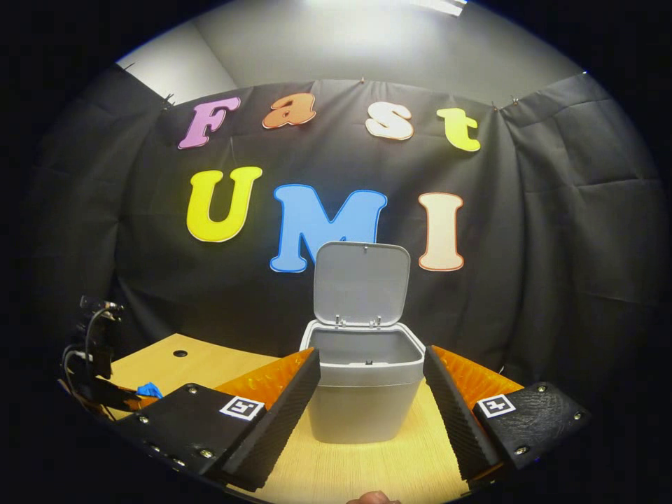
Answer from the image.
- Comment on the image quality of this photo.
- The image is fairly clear, with strong fisheye distortion and dark corners.
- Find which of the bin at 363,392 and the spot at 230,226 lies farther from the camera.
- the spot at 230,226
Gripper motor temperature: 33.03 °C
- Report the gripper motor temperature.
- 33.03 °C
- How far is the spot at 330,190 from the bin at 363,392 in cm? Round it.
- approx. 62 centimeters
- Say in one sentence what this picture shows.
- A gripper's two jaws face an open grey bin on a wooden surface, with colourful letters on a black curtain behind it.
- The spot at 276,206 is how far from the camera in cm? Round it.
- approx. 69 centimeters
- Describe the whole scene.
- A grey bin with its lid raised stands on a light wooden surface between the two jaws of a gripper. Behind it hangs a black curtain with large colourful letters reading "Fast UMI". Another wooden surface and some black equipment with cables are on the left, and a ceiling light shows at the top.
